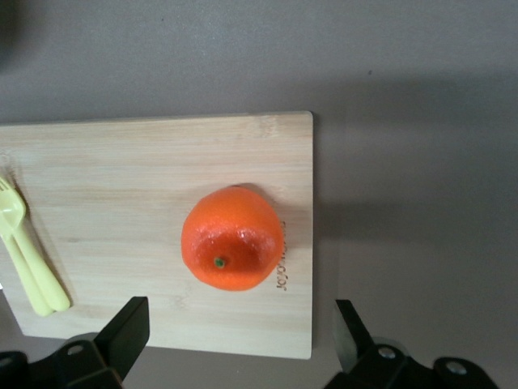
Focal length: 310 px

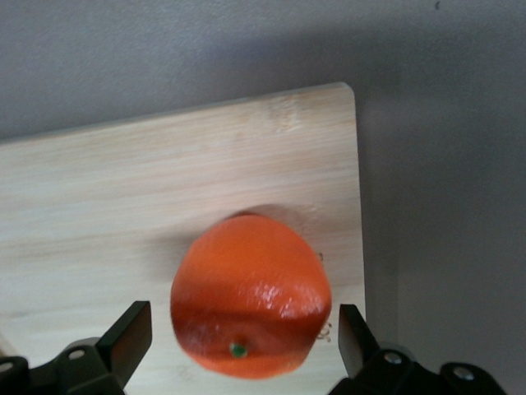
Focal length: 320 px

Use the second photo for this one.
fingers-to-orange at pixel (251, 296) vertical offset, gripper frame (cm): up 2.9
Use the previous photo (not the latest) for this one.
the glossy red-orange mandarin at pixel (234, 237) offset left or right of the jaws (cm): left 0.8
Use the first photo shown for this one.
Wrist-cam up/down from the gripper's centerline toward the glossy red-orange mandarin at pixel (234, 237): up
